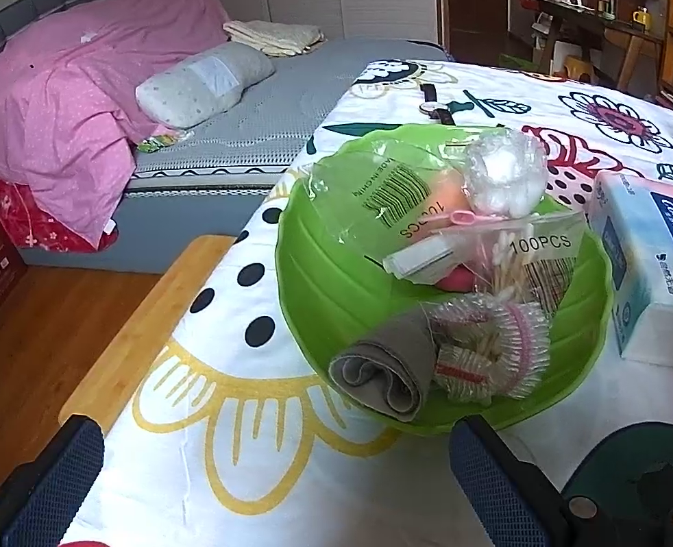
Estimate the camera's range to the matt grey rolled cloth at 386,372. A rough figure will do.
0.15 metres

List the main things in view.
Leaf-shaped bowl, plastic packets, rolled cloth, tissue pack, tablecloth, bed, pillow, pink bedding

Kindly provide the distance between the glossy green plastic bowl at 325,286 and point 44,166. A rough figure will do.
1.28 metres

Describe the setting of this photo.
It's a bedroom with a wooden floor, where a table with a patterned white cloth stands near a bed.

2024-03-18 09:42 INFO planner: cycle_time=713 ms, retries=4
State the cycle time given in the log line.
The cycle time is 713 ms.

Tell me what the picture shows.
A green bowl holding plastic-wrapped items and a rolled grey cloth sits on a patterned tablecloth, with a bed behind it and dark gripper fingers at the bottom edge.

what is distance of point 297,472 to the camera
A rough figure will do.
0.16 metres

